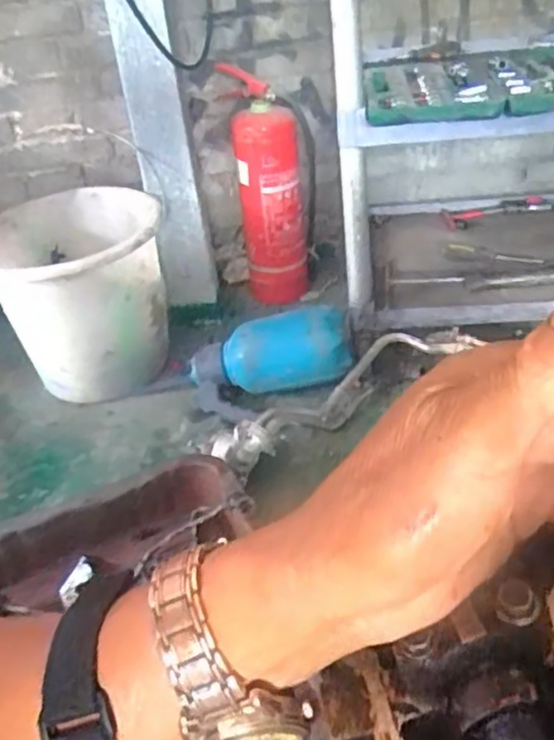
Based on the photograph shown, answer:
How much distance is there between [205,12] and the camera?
1.14 m

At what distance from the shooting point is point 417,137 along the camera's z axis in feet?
2.96

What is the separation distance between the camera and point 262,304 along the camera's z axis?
145.0 centimetres

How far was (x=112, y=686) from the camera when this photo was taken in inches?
8.82

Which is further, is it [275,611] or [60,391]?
[60,391]

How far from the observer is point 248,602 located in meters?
0.21

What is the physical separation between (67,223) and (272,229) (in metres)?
0.40

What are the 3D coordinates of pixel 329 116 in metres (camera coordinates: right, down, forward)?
(0.106, -0.516, 1.301)

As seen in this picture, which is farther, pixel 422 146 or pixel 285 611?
pixel 422 146

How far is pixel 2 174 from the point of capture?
129.5cm

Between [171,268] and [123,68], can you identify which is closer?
[123,68]

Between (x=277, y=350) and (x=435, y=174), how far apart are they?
1.310 feet

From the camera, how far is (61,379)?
1.14 m

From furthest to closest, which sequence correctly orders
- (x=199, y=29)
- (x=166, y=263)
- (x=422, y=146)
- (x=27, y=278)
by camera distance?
(x=166, y=263) > (x=199, y=29) > (x=27, y=278) > (x=422, y=146)

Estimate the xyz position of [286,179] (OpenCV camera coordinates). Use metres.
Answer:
(0.019, -0.369, 1.246)

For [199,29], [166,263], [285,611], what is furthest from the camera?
[166,263]

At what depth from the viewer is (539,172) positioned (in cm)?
89.9

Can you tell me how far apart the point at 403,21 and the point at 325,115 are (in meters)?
0.35

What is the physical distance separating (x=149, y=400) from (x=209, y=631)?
3.292ft

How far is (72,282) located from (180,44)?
1.669 feet

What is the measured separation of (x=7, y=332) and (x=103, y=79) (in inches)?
20.70

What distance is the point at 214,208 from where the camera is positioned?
4.913ft

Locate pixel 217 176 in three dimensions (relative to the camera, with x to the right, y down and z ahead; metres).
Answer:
(-0.131, -0.425, 1.418)
